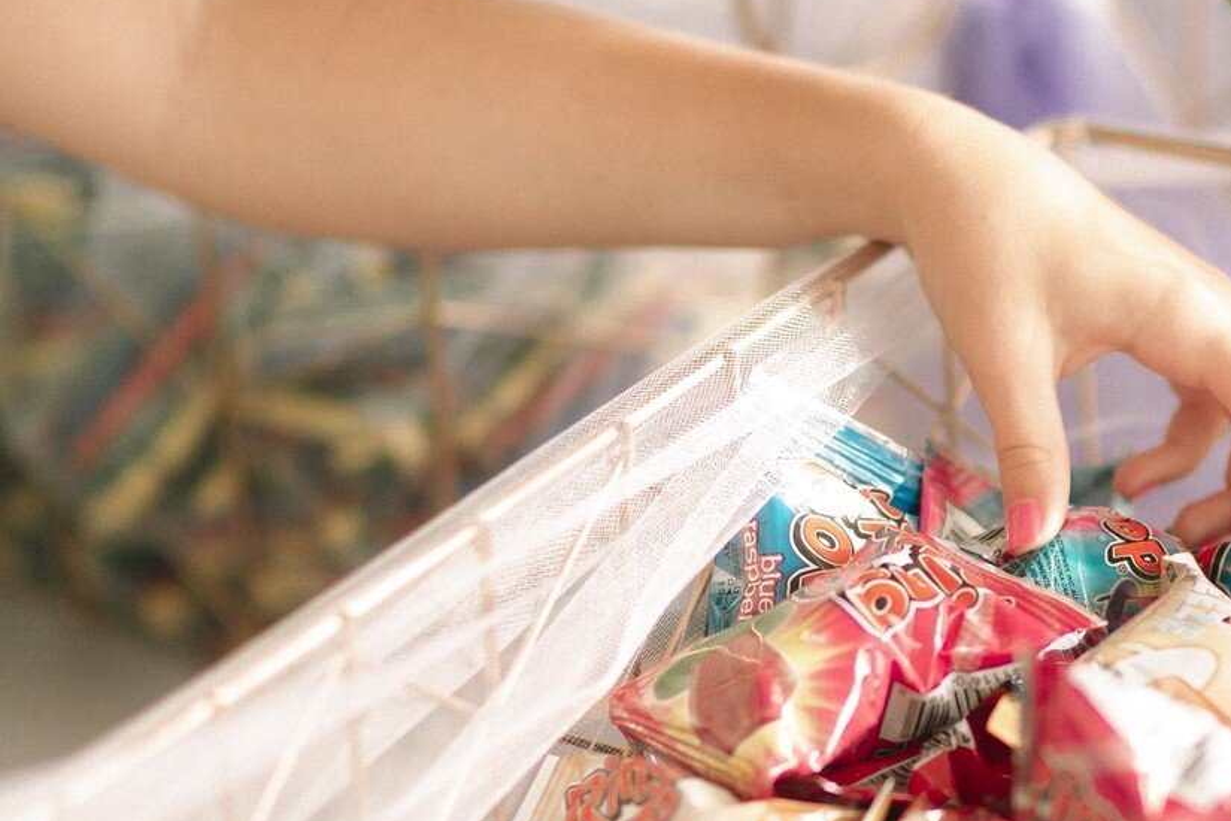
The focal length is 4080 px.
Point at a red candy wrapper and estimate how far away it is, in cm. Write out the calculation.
Position in the image: (845, 675)
Edge pixels: (639, 744), (1069, 605)
Size in the image = √((1069 - 639)² + (744 - 605)²) = 452 px
True size ≈ 9.0 cm
Depth = focal length × true size / size in the image = 4080 × 9.0 / 452 = 81.2 cm
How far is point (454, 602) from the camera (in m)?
0.817
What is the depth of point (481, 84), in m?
0.959
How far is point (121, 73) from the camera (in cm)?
100.5
